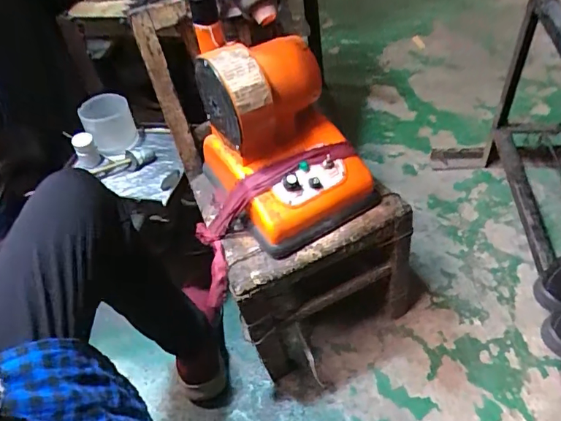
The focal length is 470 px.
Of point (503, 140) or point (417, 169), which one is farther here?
point (417, 169)

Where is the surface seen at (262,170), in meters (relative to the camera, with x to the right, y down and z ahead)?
(-0.024, -0.054, 0.638)

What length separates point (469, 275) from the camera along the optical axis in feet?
3.075

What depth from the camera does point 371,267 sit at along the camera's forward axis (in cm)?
74.5

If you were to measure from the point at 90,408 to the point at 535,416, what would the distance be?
67.9 cm

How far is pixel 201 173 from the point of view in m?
0.800

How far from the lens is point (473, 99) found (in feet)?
4.197

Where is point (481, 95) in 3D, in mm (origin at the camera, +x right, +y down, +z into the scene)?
(535, -307, 1267)

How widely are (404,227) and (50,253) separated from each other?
20.61 inches

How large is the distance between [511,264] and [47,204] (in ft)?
2.739

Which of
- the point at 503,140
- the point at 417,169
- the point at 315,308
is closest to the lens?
the point at 315,308

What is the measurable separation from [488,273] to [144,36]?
0.750 metres

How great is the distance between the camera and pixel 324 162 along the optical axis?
0.644m

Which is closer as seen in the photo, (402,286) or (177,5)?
(177,5)

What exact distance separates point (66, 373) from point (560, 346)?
66.0 cm

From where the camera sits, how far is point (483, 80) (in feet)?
4.190

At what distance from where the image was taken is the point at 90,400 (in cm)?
46.0

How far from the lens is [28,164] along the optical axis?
4.312 feet

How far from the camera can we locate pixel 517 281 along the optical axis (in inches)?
36.35

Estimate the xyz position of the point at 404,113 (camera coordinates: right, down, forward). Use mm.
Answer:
(322, -252, 1234)

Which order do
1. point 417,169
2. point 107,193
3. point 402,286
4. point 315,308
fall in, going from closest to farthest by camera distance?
point 107,193 → point 315,308 → point 402,286 → point 417,169

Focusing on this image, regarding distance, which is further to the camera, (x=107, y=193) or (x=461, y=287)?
(x=461, y=287)

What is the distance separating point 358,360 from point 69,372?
52.3cm
